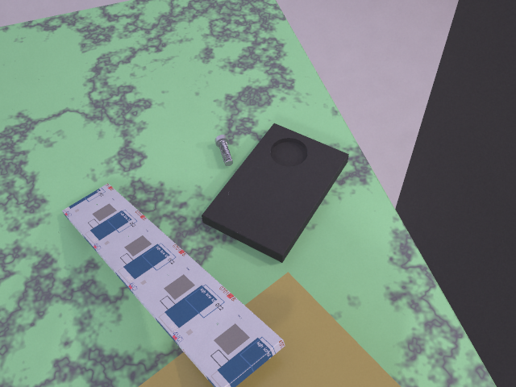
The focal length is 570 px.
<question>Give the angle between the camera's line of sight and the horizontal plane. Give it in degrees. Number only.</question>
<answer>54</answer>
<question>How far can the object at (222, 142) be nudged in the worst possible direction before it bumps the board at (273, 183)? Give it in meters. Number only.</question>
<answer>0.010</answer>
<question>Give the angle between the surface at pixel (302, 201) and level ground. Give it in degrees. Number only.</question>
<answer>0</answer>
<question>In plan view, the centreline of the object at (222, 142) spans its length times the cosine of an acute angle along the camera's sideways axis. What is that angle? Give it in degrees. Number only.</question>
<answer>75</answer>
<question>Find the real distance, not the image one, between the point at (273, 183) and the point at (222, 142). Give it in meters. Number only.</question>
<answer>0.068</answer>
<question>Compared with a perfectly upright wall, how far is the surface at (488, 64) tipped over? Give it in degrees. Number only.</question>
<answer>0</answer>
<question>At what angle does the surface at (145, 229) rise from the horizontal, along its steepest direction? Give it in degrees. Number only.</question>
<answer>20</answer>
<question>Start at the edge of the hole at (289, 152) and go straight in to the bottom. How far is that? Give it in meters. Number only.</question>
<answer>0.005</answer>
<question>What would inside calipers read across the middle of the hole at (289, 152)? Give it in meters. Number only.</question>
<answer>0.034</answer>
